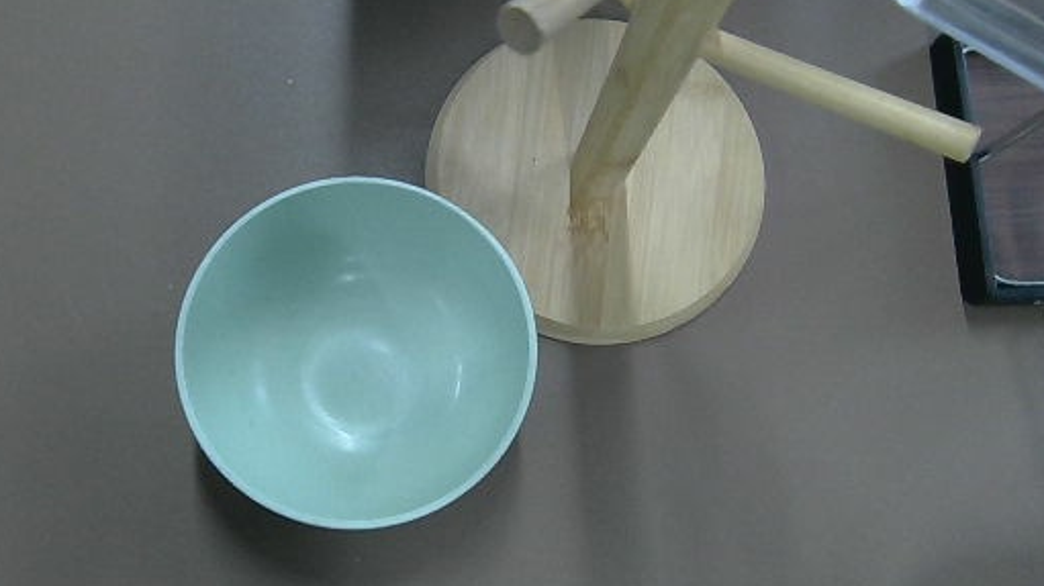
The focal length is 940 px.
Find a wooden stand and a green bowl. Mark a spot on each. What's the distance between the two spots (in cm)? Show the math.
Wooden stand: pixel (599, 150), depth: about 36.6 cm
Green bowl: pixel (358, 339), depth: about 40.0 cm
Offset across the image: about 12.1 cm
Depth offset = 40.0 - 36.6 = 3.4 cm
Total distance = sqrt(offset across the image^2 + depth offset^2) = sqrt(12.1^2 + 3.4^2) = 12.6 cm
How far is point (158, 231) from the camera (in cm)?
41.8
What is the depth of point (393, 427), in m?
0.394
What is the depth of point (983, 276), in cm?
40.9
